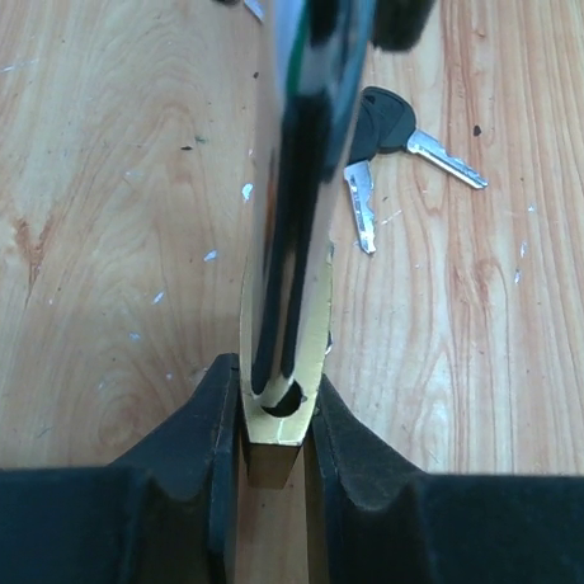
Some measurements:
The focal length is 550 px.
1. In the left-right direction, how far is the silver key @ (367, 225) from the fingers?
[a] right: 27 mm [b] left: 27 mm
[a]
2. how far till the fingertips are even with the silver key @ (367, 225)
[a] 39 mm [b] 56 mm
[b]
